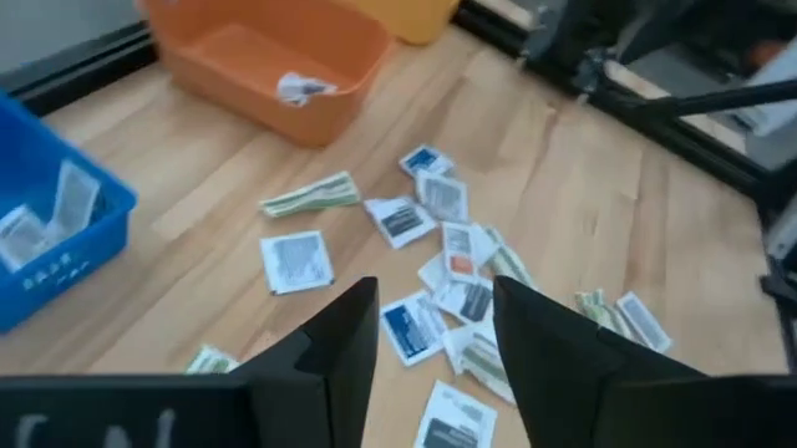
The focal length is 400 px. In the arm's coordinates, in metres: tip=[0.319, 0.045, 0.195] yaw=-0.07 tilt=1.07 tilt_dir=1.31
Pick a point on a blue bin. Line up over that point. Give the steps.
Blue bin: pixel (34, 151)
Spot straight below the gripper: (322, 446)
Gap right in the picture ≈ -0.223 m
Gap up in the picture ≈ 0.159 m
Picture right, in the arm's axes = (cos(yaw), sin(yaw)) = (cos(-0.07), sin(-0.07)) = (0.998, -0.070)
Picture up, in the arm's axes = (-sin(yaw), cos(yaw)) = (0.070, 0.998)
Move = gap right × picture right + gap up × picture up = -0.223 × (0.998, -0.070) + 0.159 × (0.070, 0.998) = (-0.211, 0.174) m
Goal = tip + move = (0.319, 0.045) + (-0.211, 0.174) = (0.108, 0.219) m
Length of the move = √((-0.211)² + 0.174²) = 0.273 m
Lined up already (within 0.02 m)? 0.273 ≥ 0.02, so no
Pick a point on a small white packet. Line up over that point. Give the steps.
Small white packet: pixel (297, 263)
Spot straight below the gripper: (322, 446)
Gap right in the picture ≈ -0.037 m
Gap up in the picture ≈ 0.126 m
Picture right, in the arm's axes = (cos(yaw), sin(yaw)) = (cos(-0.07), sin(-0.07)) = (0.998, -0.070)
Picture up, in the arm's axes = (-sin(yaw), cos(yaw)) = (0.070, 0.998)
Move = gap right × picture right + gap up × picture up = -0.037 × (0.998, -0.070) + 0.126 × (0.070, 0.998) = (-0.028, 0.128) m
Goal = tip + move = (0.319, 0.045) + (-0.028, 0.128) = (0.291, 0.173) m
Length of the move = √((-0.028)² + 0.128²) = 0.131 m
Lined up already (within 0.02 m)? 0.131 ≥ 0.02, so no
